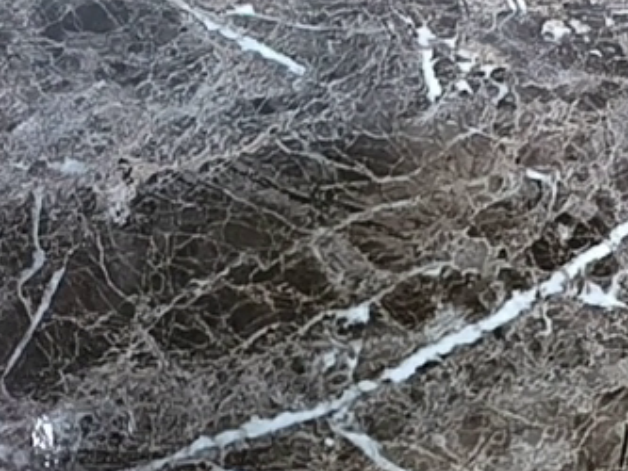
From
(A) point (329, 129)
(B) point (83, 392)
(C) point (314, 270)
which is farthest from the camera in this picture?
(A) point (329, 129)

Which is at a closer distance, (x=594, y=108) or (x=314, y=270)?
(x=314, y=270)

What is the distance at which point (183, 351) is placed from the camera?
0.215 m

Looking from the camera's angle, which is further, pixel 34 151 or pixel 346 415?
pixel 34 151

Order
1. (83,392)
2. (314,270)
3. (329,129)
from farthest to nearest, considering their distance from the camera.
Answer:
1. (329,129)
2. (314,270)
3. (83,392)

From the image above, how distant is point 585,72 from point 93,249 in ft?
0.737

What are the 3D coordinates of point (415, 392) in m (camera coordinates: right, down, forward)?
(0.035, 0.054, 0.217)

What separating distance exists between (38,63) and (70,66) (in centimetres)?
1.5

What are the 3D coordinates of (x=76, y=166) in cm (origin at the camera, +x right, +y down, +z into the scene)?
(-9.1, -2.6, 23.6)

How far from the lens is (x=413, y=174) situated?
246 mm

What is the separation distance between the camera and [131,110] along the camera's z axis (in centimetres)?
24.6

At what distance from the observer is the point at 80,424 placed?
20.3cm

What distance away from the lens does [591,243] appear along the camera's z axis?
24.3 cm

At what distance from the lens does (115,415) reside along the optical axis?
20.6 cm

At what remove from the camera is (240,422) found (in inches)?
8.21

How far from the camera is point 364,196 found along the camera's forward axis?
0.792 ft

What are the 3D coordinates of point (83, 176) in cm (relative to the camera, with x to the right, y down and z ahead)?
(-8.7, -2.3, 23.5)

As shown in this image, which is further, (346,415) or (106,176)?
(106,176)

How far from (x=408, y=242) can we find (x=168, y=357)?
0.313 feet

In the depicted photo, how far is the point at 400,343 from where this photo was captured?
22.3cm

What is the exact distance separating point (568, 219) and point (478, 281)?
0.049 meters

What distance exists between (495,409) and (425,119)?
117 mm

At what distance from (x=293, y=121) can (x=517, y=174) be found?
3.63 inches
